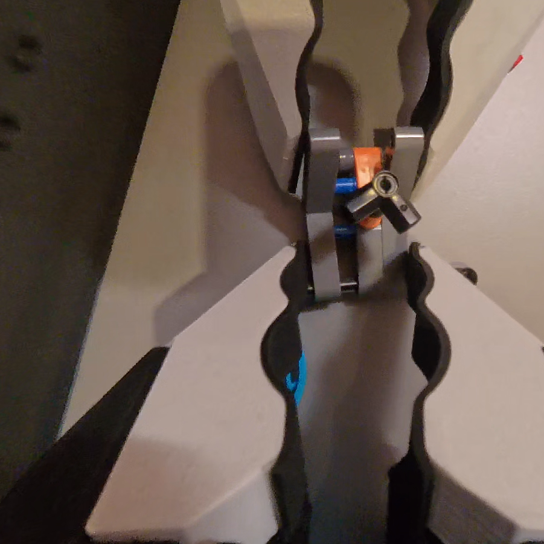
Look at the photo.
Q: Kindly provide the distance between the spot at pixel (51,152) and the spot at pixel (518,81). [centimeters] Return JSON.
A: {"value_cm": 14}
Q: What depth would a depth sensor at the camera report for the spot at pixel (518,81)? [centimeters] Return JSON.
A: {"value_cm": 15}
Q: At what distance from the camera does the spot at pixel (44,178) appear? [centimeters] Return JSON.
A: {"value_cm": 15}
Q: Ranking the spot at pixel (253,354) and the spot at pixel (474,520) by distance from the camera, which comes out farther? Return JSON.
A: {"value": "spot at pixel (253,354)"}
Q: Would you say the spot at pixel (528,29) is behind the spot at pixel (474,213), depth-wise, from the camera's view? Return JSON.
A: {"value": false}
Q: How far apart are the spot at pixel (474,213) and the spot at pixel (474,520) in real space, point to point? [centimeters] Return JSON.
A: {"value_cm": 11}
